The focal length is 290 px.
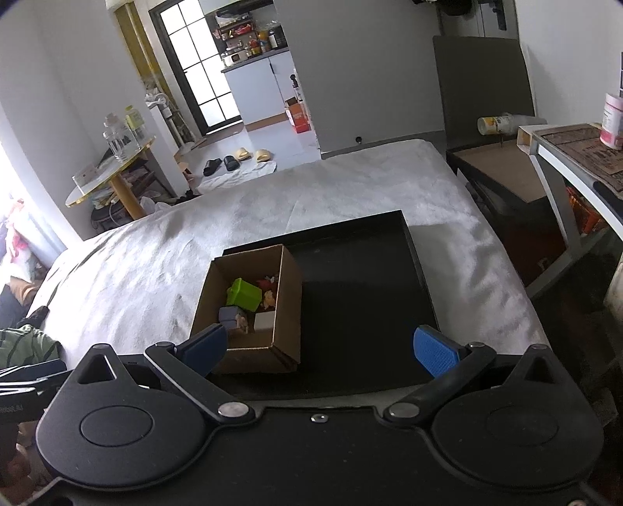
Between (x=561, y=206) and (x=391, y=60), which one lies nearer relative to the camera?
(x=561, y=206)

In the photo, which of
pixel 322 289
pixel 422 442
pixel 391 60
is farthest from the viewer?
pixel 391 60

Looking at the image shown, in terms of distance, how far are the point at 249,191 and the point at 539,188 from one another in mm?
840

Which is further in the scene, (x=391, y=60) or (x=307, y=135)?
(x=307, y=135)

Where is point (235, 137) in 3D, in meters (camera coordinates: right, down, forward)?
(-0.876, -1.249, 2.760)

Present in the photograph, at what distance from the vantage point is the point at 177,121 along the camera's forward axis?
286.4cm

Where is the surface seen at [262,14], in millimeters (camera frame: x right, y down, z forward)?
(-607, -2584, 2227)

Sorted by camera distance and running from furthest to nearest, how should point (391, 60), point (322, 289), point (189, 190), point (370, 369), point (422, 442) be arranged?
point (189, 190) > point (391, 60) > point (322, 289) > point (370, 369) > point (422, 442)

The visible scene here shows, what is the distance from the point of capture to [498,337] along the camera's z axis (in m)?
0.37

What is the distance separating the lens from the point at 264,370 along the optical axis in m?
0.42

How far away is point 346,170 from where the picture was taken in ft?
2.71

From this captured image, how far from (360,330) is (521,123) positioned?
88.8cm

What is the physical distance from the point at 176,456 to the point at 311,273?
20.90 inches

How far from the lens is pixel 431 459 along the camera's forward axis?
4.1 cm

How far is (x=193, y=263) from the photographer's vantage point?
712 mm

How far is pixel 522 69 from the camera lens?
68.6cm

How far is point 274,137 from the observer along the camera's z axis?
2.42 meters

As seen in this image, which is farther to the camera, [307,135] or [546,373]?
[307,135]

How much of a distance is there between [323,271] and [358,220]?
5.07 inches

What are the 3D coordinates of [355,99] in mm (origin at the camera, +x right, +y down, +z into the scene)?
(214, -958, 1560)

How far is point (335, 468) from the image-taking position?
41 mm

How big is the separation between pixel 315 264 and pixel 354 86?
4.577ft

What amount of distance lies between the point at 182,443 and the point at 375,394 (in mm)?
389
